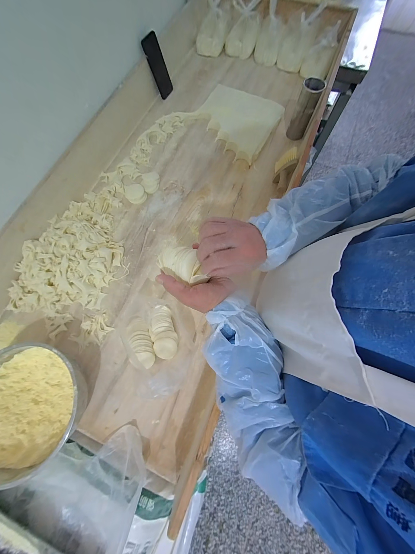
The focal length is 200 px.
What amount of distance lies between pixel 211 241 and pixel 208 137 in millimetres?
664

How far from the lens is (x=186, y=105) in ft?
2.675

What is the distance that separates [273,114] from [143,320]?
850 mm

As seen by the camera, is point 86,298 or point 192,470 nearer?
point 192,470

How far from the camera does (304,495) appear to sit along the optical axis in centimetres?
20.2

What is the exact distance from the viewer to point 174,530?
324 mm

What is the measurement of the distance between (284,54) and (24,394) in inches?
56.88

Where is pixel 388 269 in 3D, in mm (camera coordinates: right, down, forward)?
(147, -6, 159)

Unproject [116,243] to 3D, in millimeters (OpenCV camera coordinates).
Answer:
(-278, -101, 602)

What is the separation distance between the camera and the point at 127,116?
2.255 ft

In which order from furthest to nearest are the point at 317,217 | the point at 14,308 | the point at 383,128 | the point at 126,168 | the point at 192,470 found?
the point at 383,128 → the point at 126,168 → the point at 14,308 → the point at 192,470 → the point at 317,217

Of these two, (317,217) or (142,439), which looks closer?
(317,217)

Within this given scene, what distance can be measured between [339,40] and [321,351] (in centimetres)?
115.0

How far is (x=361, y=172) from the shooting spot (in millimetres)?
297

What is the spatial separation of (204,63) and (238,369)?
1.187 metres

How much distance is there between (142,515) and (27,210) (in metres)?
0.761

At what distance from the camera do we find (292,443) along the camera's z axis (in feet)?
0.724

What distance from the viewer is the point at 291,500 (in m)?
0.209

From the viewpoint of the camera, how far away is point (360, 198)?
29.3cm

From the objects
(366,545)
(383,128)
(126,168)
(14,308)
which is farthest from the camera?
(383,128)

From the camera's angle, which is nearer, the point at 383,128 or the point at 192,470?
the point at 192,470

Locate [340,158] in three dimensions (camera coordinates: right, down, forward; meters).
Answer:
(1.138, -1.012, 1.685)

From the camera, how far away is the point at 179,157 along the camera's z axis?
0.704 metres
